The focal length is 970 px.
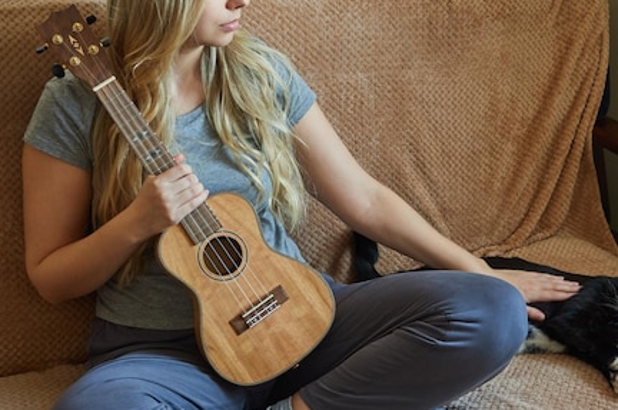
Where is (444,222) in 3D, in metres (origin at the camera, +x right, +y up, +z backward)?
(0.27, -0.03, -1.92)

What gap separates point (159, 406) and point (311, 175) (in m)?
0.52

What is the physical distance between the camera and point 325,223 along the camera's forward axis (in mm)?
1815

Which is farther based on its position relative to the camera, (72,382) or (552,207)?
(552,207)

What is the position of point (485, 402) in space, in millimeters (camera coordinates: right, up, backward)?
(281, -314, -1542)

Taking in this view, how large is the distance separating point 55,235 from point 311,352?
0.43 metres

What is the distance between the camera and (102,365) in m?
1.46

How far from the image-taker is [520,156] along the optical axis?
1.97 metres

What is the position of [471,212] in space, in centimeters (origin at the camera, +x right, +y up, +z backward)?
(33, -1, -195)

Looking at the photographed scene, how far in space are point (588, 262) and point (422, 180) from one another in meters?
0.37

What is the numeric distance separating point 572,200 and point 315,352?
0.78 m

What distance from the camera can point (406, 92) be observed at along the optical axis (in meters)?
1.86

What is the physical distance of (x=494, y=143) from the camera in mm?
1938

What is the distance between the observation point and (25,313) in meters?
1.67

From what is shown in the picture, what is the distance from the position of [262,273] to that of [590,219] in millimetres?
849

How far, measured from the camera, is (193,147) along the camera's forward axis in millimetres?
1532

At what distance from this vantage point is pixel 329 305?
1525mm

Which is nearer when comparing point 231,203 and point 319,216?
point 231,203

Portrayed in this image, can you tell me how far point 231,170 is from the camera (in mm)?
1549

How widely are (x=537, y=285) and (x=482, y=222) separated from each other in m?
0.29
